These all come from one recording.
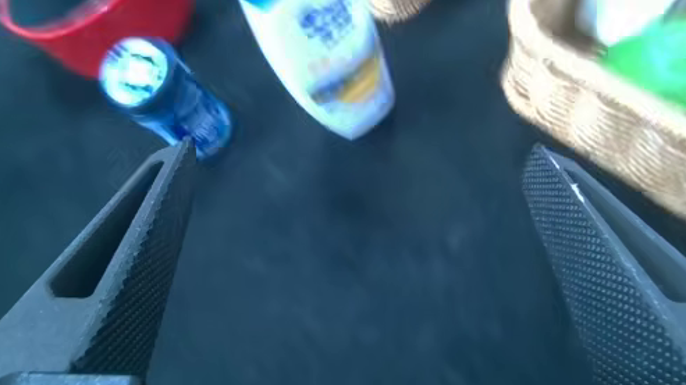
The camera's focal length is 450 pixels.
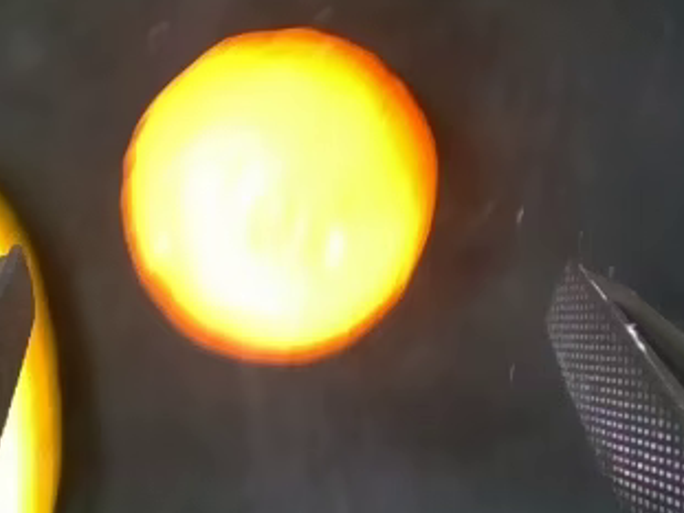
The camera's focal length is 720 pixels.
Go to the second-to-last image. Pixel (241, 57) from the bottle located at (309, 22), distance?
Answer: About 16.5 cm.
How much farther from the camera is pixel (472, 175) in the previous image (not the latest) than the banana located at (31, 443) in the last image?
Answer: 7.0 cm.
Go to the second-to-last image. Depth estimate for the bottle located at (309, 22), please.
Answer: About 20.3 cm.
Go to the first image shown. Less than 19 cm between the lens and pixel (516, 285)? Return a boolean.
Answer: False
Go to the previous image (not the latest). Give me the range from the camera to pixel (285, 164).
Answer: About 30.9 cm.
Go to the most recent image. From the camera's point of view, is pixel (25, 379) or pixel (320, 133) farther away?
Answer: Pixel (25, 379).
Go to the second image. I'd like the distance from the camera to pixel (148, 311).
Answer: About 21.7 cm.
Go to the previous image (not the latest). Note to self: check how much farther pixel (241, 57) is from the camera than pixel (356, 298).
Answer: About 8.3 cm.
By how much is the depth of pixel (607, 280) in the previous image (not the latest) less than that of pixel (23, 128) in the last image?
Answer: 10.7 cm.
